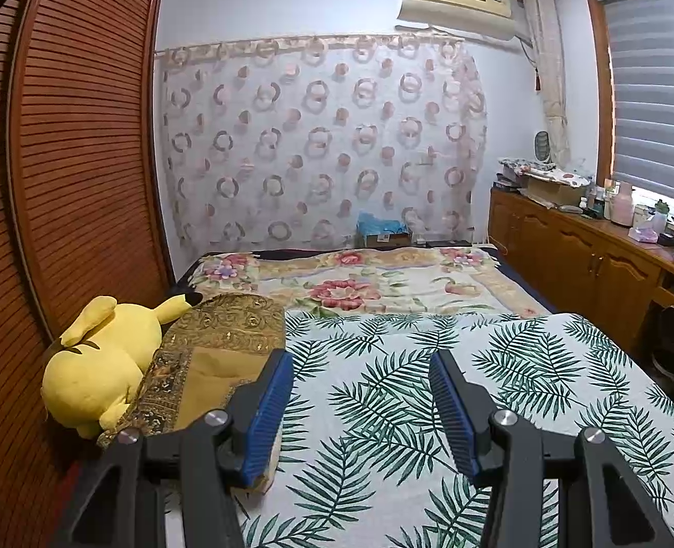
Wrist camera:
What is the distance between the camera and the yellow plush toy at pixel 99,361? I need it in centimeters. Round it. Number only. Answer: 49
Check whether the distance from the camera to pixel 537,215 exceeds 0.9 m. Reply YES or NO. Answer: YES
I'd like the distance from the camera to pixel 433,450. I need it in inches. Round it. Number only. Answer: 11
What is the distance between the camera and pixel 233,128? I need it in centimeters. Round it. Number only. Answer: 183
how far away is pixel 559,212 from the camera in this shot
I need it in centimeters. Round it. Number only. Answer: 142
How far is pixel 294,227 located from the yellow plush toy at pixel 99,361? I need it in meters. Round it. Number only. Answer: 1.72
